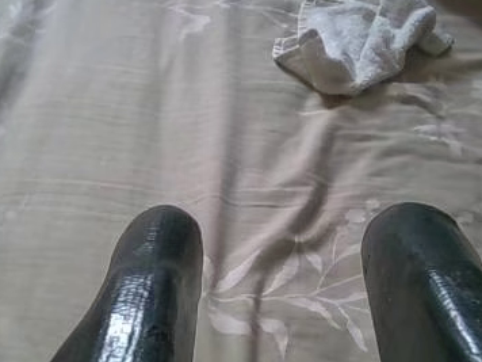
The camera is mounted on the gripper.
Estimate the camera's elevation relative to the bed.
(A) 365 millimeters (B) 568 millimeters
(A) 365 millimeters
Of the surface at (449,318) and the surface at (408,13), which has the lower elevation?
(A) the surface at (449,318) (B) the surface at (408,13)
(B) the surface at (408,13)
